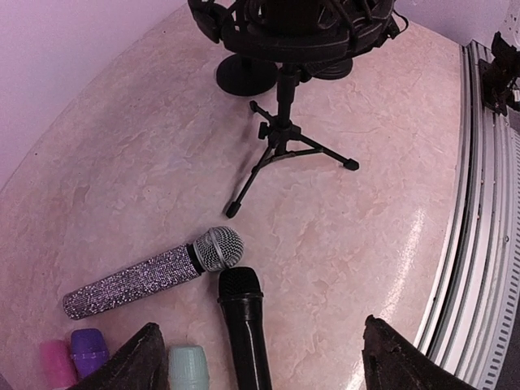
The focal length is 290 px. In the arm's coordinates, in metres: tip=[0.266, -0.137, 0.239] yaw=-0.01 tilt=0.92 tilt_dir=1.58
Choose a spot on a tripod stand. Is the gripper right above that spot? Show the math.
Tripod stand: at (279, 129)
Spot straight below the gripper: (268, 332)
Error right in the image ≈ 0.018 m
Error up in the image ≈ 0.218 m
Image right, in the arm's axes = (cos(yaw), sin(yaw)) = (cos(-0.01), sin(-0.01)) = (1.000, -0.010)
Image up, in the arm's axes = (-sin(yaw), cos(yaw)) = (0.010, 1.000)
Move = error right × image right + error up × image up = 0.018 × (1.000, -0.010) + 0.218 × (0.010, 1.000) = (0.020, 0.218) m
Target = tip + move = (0.266, -0.137) + (0.020, 0.218) = (0.286, 0.081) m
Length of the move = √(0.020² + 0.218²) = 0.219 m
Lined up (within 0.02 m)? 0.219 ≥ 0.02, so no
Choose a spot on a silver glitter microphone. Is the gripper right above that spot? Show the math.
Silver glitter microphone: at (217, 249)
Spot straight below the gripper: (268, 332)
Error right in the image ≈ -0.052 m
Error up in the image ≈ 0.086 m
Image right, in the arm's axes = (cos(yaw), sin(yaw)) = (cos(-0.01), sin(-0.01)) = (1.000, -0.010)
Image up, in the arm's axes = (-sin(yaw), cos(yaw)) = (0.010, 1.000)
Move = error right × image right + error up × image up = -0.052 × (1.000, -0.010) + 0.086 × (0.010, 1.000) = (-0.051, 0.087) m
Target = tip + move = (0.266, -0.137) + (-0.051, 0.087) = (0.215, -0.050) m
Length of the move = √((-0.051)² + 0.087²) = 0.101 m
Lined up (within 0.02 m)? 0.101 ≥ 0.02, so no
